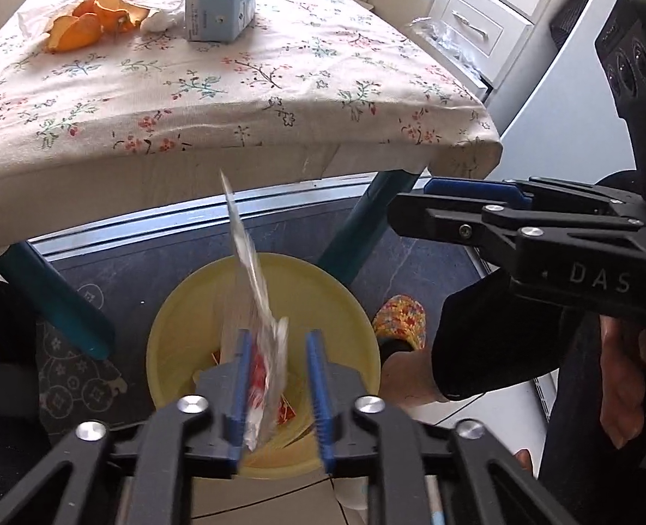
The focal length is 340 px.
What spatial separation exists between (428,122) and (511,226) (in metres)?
0.19

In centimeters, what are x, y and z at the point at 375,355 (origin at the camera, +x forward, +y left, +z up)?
(31.6, -5.2, -9.0)

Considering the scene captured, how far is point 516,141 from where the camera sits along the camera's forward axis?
57.0 cm

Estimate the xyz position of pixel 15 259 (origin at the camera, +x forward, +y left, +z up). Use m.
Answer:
(0.209, 0.274, 0.001)

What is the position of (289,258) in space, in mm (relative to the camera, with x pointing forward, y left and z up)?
(343, 34, 4)

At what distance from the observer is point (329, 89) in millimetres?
216

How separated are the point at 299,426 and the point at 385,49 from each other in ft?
1.54

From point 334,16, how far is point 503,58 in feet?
1.92

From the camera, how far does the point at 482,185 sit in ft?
0.51

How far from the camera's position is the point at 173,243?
582 millimetres

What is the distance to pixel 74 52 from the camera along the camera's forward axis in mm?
184

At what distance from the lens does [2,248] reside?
182mm

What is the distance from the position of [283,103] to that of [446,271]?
0.64 metres

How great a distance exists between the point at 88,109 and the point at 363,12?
14.79 inches

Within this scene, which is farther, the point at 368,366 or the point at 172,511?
the point at 368,366

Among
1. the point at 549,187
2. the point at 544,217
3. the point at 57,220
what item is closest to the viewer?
the point at 544,217

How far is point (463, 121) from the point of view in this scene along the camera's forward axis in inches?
10.65

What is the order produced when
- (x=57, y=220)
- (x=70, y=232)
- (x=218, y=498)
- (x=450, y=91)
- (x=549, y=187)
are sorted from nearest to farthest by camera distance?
(x=549, y=187), (x=57, y=220), (x=450, y=91), (x=218, y=498), (x=70, y=232)

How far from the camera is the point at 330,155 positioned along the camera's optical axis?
0.24 metres

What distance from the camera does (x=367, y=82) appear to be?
0.24 metres

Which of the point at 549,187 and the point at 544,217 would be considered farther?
the point at 549,187

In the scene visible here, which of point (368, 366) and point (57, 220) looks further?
point (368, 366)

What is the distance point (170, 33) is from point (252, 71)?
0.11m
